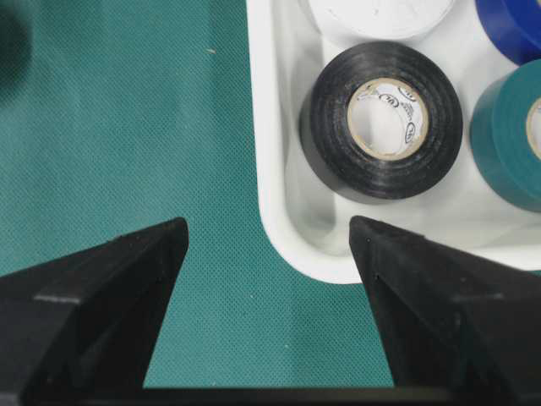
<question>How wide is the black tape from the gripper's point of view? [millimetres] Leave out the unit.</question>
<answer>71</answer>
